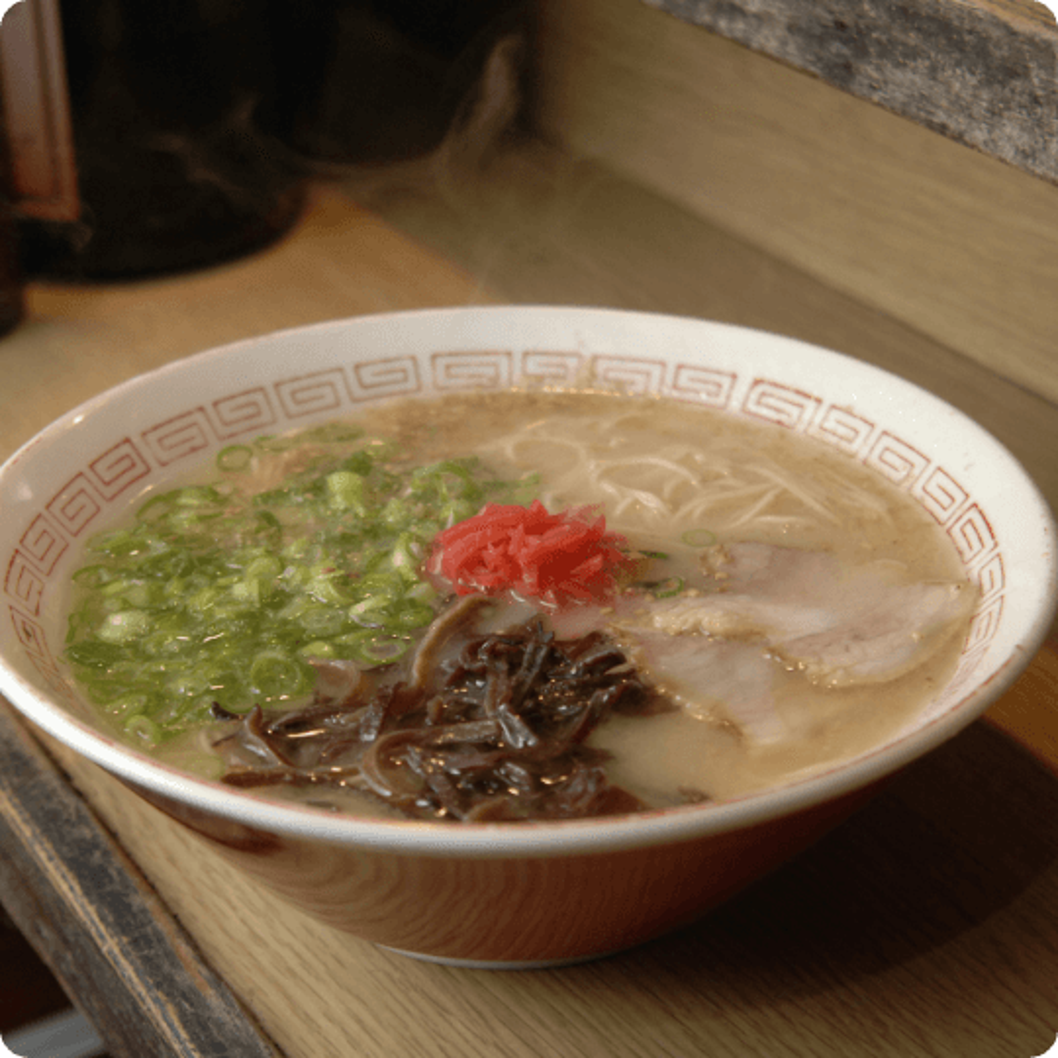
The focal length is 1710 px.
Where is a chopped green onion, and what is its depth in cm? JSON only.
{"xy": [265, 580], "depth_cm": 32.7}
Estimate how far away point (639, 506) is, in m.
0.364
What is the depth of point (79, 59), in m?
0.475
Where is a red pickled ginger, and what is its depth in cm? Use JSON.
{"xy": [531, 555], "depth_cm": 31.9}
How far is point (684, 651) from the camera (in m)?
0.308
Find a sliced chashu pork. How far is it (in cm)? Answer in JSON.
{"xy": [817, 610], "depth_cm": 31.8}
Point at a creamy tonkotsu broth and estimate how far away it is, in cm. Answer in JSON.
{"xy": [682, 620], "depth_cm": 31.3}
